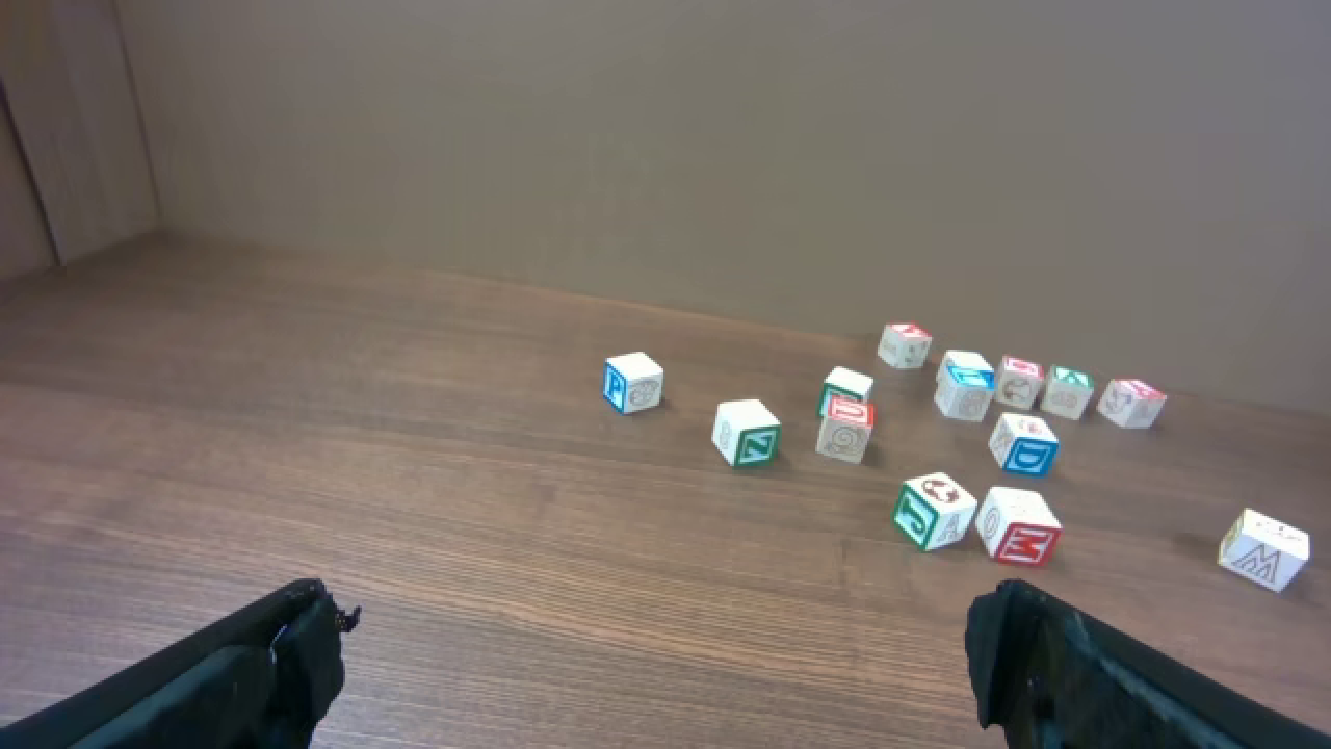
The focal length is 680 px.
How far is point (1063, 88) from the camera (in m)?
0.51
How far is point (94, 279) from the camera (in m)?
0.53
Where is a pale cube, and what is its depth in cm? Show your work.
Pixel: (1263, 548)
Opposite edges: (1251, 578), (1279, 522)
Apparent span = √((1279 − 1251)² + (578 − 522)²) = 63 px
Real span ≈ 3.7 cm
Depth = focal length × real span / apparent span = 680 × 3.7 / 63 = 39.9 cm
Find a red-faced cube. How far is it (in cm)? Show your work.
Pixel: (1020, 527)
Opposite edges: (1013, 562), (1022, 489)
Apparent span = √((1022 − 1013)² + (562 − 489)²) = 74 px
Real span ≈ 4.1 cm
Depth = focal length × real span / apparent span = 680 × 4.1 / 74 = 37.7 cm
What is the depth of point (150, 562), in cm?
30.2
